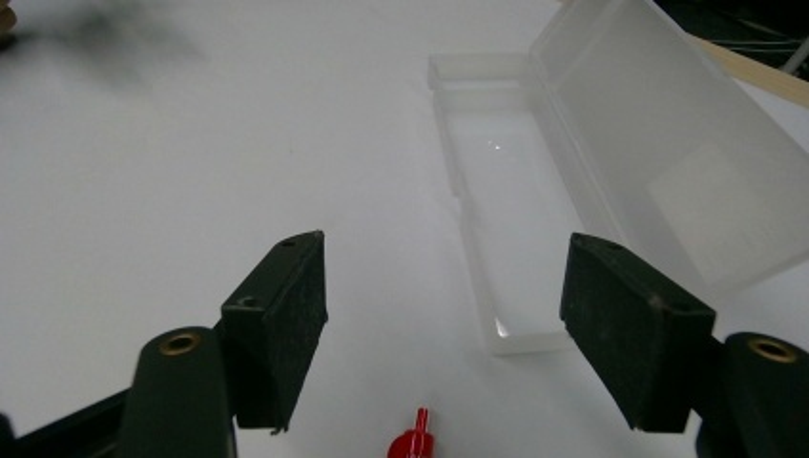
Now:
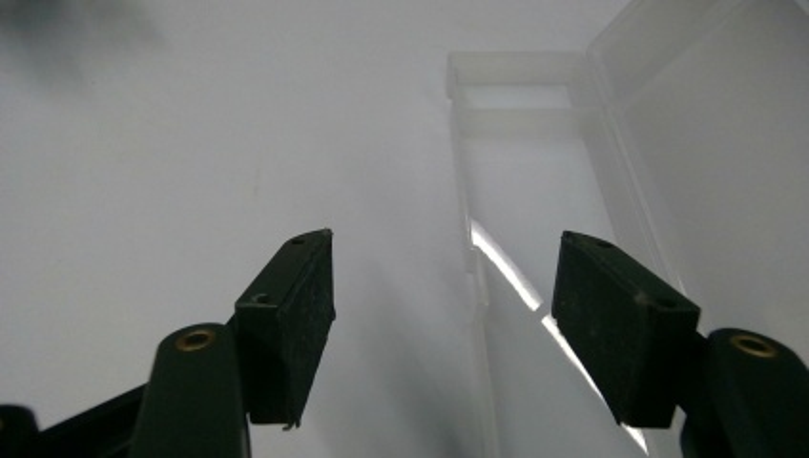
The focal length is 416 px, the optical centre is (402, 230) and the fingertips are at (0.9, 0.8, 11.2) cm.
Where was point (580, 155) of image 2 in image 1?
[532, 125]
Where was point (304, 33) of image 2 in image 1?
[313, 47]
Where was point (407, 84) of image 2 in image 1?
[398, 80]
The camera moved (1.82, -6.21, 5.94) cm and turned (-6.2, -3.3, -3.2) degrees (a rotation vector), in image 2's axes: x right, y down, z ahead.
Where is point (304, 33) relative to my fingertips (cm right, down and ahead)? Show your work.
In image 1: (313, 47)
Lens distortion: small
Corrected for the turn = (313, 47) rotated by (6.2, 3.3, 3.2) degrees = (346, -12)
Disparity in y = -12 - 33 = -45 px
Pixels from centre = -12 - 230 = -242 px
Depth = (focal length × move down - pixels from centre × move ahead) / disparity = (416 × (-6.21) - (-242) × 5.94) / (-45) = (-2583.36 - (-1437.48)) / (-45) = -1145.88 / (-45) = 25.5 cm
Right of the camera = (x - centre x) × depth / focal length = (304 - 402) × 25.5 / 416 = -6.0 cm
Down from the camera = (y - centre y) × depth / focal length = (33 - 230) × 25.5 / 416 = -12.1 cm
From the fingertips = (right, down, depth) - fingertips = (-6.0, -12.1, 25.5) - (0.9, 0.8, 11.2) = (-6.9, -12.9, 14.3) cm
Between the fingers? no
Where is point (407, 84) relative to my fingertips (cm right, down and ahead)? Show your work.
In image 1: (398, 80)
Lens distortion: small
Corrected for the turn = (398, 80) rotated by (6.2, 3.3, 3.2) degrees = (432, 27)
Disparity in y = 27 - 84 = -57 px
Pixels from centre = 27 - 230 = -203 px
Depth = (focal length × move down - pixels from centre × move ahead) / disparity = (416 × (-6.21) - (-203) × 5.94) / (-57) = (-2583.36 - (-1205.82)) / (-57) = -1377.54 / (-57) = 24.2 cm
Right of the camera = (x - centre x) × depth / focal length = (407 - 402) × 24.2 / 416 = 0.3 cm
Down from the camera = (y - centre y) × depth / focal length = (84 - 230) × 24.2 / 416 = -8.5 cm
From the fingertips = (right, down, depth) - fingertips = (0.3, -8.5, 24.2) - (0.9, 0.8, 11.2) = (-0.6, -9.3, 13.0) cm
Between the fingers? no
